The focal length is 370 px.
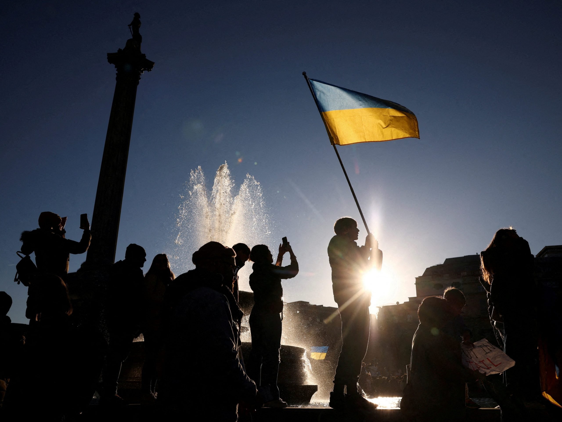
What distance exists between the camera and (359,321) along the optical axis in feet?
12.2

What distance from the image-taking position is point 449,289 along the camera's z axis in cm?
425

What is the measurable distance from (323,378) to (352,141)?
21.7m

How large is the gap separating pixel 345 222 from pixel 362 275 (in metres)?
0.61

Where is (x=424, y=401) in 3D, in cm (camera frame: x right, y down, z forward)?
(118, 157, 307)

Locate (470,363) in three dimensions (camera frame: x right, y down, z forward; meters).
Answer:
(1.59, 1.28, 3.13)

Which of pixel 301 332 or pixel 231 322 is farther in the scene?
pixel 301 332

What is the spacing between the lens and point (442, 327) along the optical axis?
3299mm

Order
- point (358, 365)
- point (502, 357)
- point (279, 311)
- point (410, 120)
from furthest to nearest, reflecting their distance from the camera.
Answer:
point (410, 120) → point (279, 311) → point (358, 365) → point (502, 357)

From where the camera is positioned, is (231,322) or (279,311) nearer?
(231,322)

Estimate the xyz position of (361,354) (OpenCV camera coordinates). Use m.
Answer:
(0.79, 1.42, 3.68)

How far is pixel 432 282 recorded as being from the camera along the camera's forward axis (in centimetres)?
6712

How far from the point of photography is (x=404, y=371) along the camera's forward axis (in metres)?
32.2

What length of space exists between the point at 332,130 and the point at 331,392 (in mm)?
4114

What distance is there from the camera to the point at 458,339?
340 centimetres

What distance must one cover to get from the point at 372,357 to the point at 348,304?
42283 mm

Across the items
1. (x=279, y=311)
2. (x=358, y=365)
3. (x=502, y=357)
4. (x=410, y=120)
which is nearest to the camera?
(x=502, y=357)

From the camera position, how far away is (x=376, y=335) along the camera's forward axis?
54.2 meters

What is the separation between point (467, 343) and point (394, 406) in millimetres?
936

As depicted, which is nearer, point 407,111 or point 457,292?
point 457,292

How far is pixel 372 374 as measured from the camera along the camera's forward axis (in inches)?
1177

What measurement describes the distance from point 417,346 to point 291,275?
1607 millimetres

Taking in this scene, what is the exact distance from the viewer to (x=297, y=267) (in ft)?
14.7
